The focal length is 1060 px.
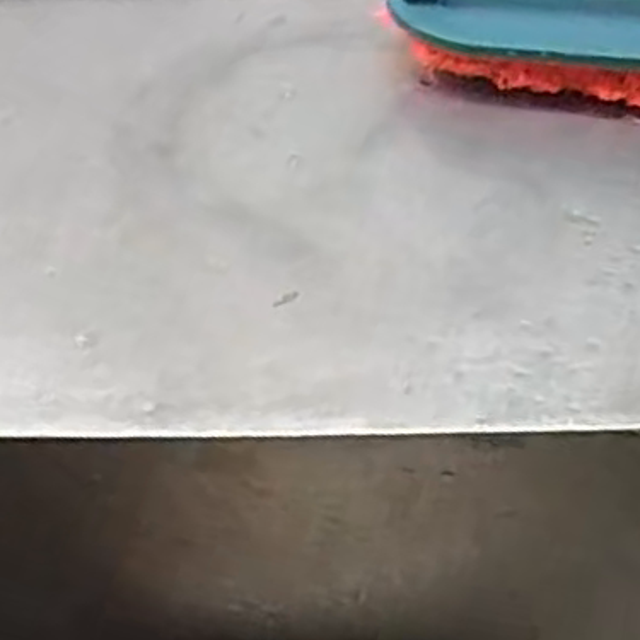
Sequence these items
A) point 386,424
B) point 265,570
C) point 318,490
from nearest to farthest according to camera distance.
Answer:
point 386,424 < point 318,490 < point 265,570

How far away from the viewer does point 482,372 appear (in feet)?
1.052

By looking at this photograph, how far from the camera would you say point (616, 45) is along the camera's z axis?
14.21 inches

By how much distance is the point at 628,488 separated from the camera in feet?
1.086

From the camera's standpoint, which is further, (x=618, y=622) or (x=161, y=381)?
(x=618, y=622)

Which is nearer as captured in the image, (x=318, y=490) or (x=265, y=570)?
(x=318, y=490)

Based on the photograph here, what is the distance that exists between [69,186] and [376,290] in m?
0.123

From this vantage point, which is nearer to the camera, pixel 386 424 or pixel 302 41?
pixel 386 424

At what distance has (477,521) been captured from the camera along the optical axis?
0.359 meters

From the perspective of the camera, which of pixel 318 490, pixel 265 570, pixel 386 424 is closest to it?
pixel 386 424

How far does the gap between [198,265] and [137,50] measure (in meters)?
0.121

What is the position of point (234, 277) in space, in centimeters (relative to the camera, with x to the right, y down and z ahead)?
(-2.8, -1.4, 35.7)

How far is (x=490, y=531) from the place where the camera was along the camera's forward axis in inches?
14.36

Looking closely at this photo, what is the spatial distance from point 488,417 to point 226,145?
0.150m

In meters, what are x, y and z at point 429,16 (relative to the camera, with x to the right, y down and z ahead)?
(0.040, -0.113, 0.384)

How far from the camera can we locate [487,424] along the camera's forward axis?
0.309 metres

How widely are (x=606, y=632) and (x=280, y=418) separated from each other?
0.622ft

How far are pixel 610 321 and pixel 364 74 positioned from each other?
5.78 inches

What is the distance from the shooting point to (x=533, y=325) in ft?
1.074

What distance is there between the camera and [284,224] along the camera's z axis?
365 millimetres

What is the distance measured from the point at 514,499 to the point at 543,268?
0.075 meters

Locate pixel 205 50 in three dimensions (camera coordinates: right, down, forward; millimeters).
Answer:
(-47, -110, 429)

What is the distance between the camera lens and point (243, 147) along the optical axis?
0.391 metres
